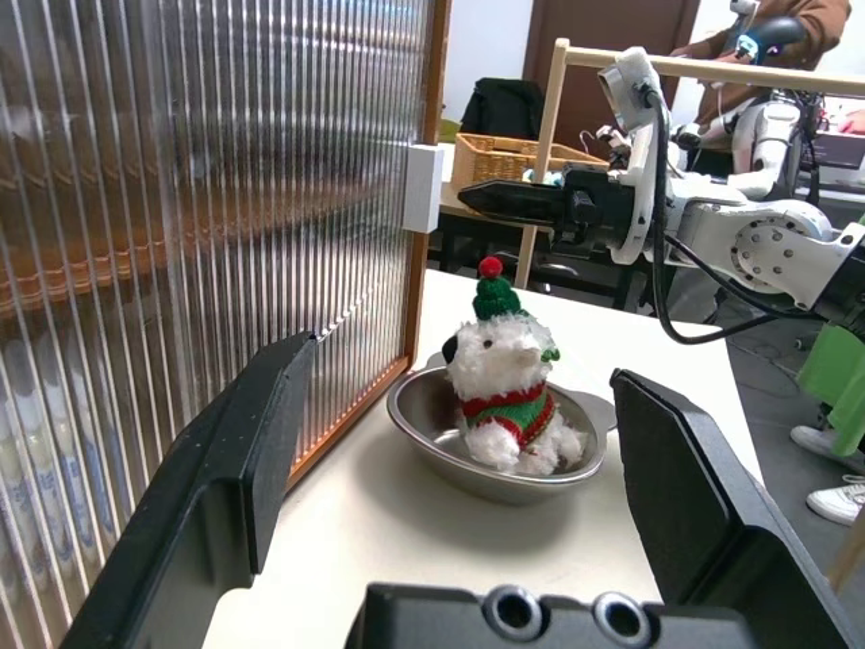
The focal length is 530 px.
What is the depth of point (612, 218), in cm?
35.7
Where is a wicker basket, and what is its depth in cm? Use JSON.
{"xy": [481, 156], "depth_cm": 110.2}
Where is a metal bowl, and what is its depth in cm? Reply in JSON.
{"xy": [422, 399], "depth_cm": 40.7}
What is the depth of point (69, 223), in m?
0.160
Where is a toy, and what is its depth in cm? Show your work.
Pixel: (500, 357)
Opposite edges: (453, 384), (558, 353)
Size in the image = sqrt((558 - 453)^2 + (384 - 353)^2) = 109 px
Physical size: about 7.1 cm
Distance = focal length * physical size / size in the image = 530 * 7.1 / 109 = 34.5 cm
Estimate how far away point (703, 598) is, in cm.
7.6
